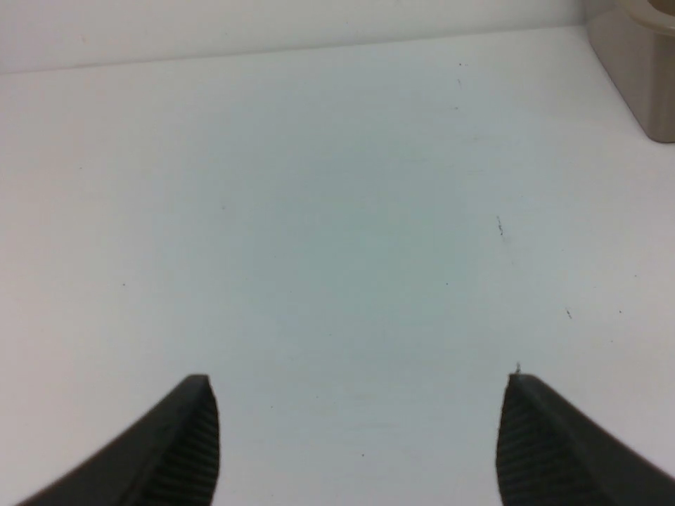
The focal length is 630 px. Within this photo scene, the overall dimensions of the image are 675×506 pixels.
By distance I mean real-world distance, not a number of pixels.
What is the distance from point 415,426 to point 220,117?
0.965ft

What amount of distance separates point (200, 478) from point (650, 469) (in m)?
0.07

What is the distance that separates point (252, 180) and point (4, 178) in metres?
0.17

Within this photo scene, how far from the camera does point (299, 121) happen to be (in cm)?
46.0

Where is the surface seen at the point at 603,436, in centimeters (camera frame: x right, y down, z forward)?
(3.9, 2.7, 9.2)

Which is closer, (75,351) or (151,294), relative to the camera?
(75,351)

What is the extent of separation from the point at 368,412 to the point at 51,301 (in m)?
0.18

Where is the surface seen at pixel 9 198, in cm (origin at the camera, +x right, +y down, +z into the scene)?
(-21.0, -3.5, 41.3)

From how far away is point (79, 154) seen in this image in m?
0.45

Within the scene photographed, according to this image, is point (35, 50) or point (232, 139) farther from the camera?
point (35, 50)

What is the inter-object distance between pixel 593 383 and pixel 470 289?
0.07m

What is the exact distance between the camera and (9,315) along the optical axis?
1.092 feet

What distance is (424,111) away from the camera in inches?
18.02

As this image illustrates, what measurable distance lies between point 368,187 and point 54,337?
195 mm

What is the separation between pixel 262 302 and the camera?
12.85 inches

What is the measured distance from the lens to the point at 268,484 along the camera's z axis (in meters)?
0.25

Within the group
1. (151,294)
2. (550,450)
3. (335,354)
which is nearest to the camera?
(550,450)

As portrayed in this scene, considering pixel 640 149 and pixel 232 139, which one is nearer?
pixel 640 149

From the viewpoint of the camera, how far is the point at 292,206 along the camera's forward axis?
38.6cm

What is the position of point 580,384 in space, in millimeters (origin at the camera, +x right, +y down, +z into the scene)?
(106, 57, 275)

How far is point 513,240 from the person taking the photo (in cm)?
34.7

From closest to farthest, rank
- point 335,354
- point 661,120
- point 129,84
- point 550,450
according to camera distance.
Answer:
point 550,450 → point 335,354 → point 661,120 → point 129,84

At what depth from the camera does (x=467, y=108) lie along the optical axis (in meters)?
0.46
